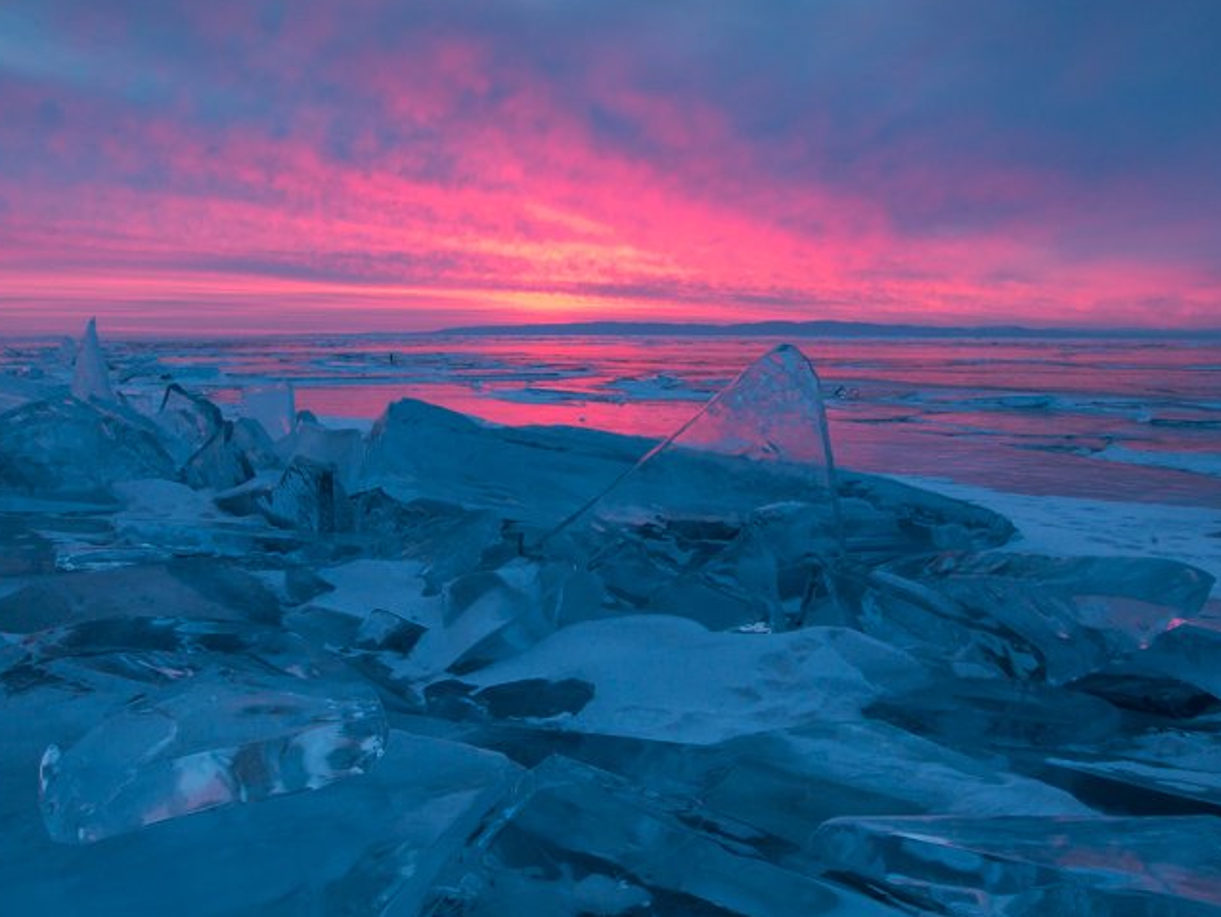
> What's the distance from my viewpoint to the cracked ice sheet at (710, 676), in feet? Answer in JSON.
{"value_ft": 6.8}
